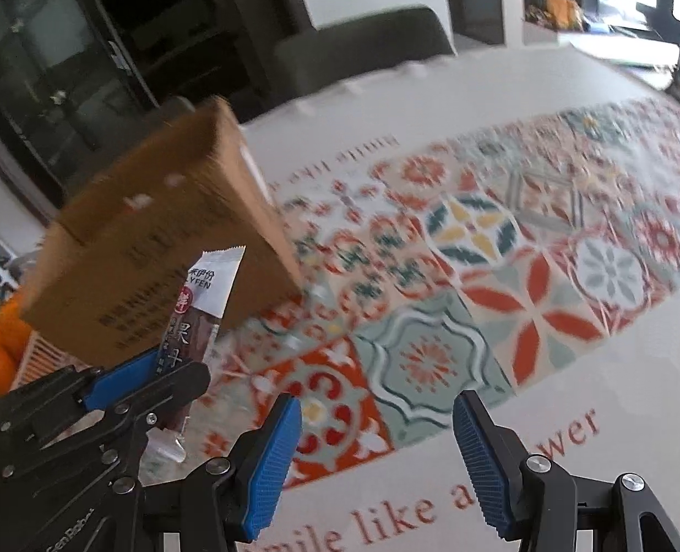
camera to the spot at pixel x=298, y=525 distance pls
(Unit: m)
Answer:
Its depth is about 0.190 meters.
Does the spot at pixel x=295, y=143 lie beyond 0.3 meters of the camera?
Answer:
yes
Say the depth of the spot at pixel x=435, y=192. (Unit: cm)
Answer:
Approximately 33.2 centimeters.
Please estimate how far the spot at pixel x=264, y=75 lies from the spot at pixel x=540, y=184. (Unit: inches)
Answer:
Just about 59.9 inches.
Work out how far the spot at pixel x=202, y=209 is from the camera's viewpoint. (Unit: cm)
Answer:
I'd estimate 20.1 centimeters.
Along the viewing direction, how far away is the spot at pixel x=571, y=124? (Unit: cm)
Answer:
35.1 centimeters.
